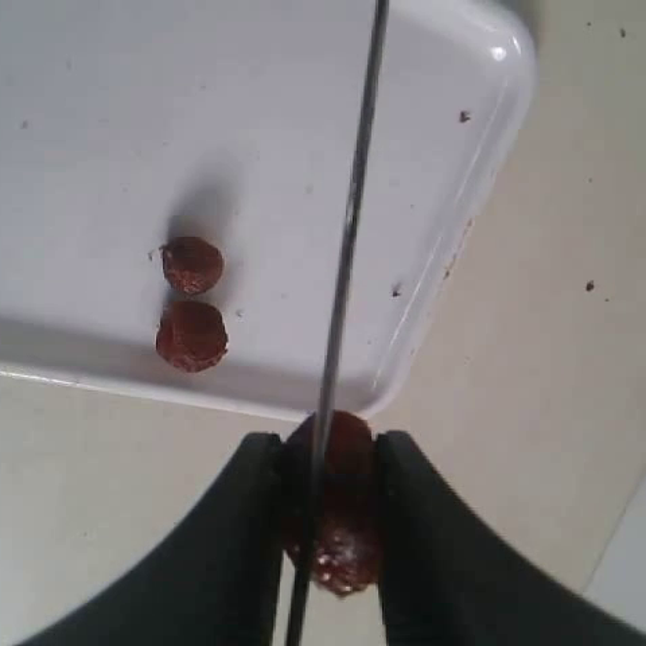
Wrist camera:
### Which way, up or down in the wrist camera picture, should the jaws move so they point straight at the tray near x=72, y=133? Use a full sentence.
To point right at the tray near x=72, y=133, the image-frame shift for the gripper is up.

### How far forward of the tool tip is the tray near x=72, y=133, along the tool axis? Use a full sentence.
Only counting the approach direction, the tray near x=72, y=133 is forward of the fingertip plane by 137 mm.

### how far left-right is the tray near x=72, y=133 relative to the hand
Use a full sentence.
In the left-right direction, the tray near x=72, y=133 is displaced from the claw by 87 mm left.

